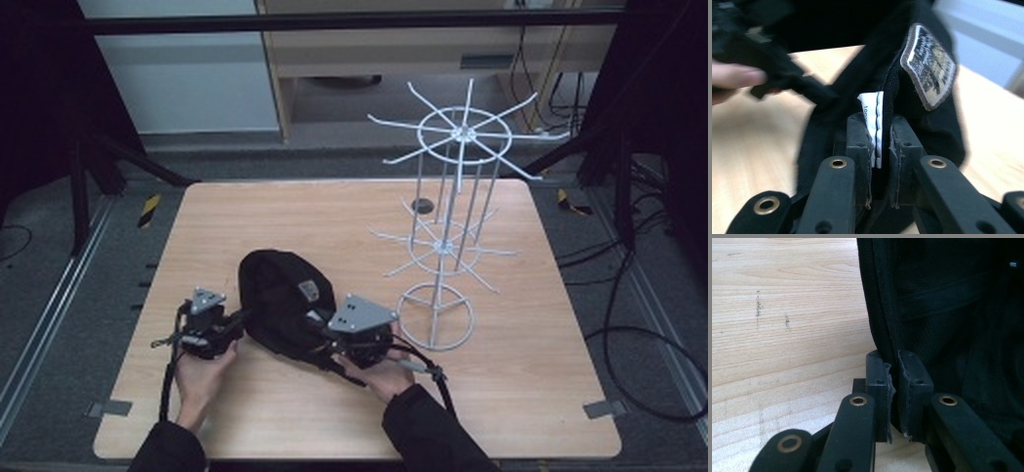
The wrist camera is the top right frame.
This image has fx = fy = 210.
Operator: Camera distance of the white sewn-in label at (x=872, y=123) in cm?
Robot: Its depth is about 9.1 centimeters.
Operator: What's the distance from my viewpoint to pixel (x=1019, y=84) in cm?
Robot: Approximately 121.1 centimeters.
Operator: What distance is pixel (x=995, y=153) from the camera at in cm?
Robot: Somewhere near 28.9 centimeters.
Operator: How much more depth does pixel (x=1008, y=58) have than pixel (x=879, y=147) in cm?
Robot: Depth difference is 109.7 centimeters.
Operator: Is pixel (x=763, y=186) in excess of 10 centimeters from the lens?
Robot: Yep.
